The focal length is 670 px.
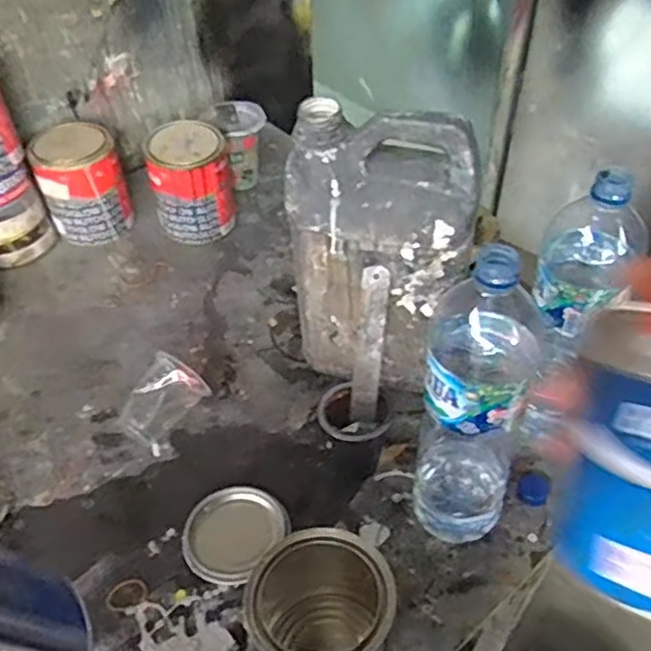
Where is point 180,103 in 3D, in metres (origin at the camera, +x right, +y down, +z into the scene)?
(-0.239, -0.368, 1.145)

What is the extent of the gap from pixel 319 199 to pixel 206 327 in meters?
0.31

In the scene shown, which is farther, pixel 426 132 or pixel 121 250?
pixel 121 250

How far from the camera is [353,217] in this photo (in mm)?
615

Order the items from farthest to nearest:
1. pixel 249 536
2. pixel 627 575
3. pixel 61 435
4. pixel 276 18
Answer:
pixel 276 18, pixel 61 435, pixel 249 536, pixel 627 575

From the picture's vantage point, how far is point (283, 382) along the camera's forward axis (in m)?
0.81

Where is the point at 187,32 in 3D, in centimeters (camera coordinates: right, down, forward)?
(-21.6, -46.1, 109.3)

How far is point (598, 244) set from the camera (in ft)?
2.03

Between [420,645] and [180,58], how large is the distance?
0.94 metres

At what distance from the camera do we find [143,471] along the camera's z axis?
727mm

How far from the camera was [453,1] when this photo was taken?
2.12m

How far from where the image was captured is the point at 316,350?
0.77 metres

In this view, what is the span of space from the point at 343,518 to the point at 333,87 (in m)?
2.24

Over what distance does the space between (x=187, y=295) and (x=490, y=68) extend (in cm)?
160.0

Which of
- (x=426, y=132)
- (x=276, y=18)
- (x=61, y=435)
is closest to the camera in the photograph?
(x=426, y=132)

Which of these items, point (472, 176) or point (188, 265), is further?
point (188, 265)

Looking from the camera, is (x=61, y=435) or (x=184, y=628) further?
(x=61, y=435)

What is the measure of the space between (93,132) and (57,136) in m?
0.05

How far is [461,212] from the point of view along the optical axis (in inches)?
23.32

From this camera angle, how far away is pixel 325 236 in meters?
0.63

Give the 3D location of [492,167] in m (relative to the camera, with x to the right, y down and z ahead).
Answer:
(0.505, -0.476, 2.034)

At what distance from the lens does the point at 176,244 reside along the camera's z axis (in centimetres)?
97.7

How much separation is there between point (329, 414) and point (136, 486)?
221 mm
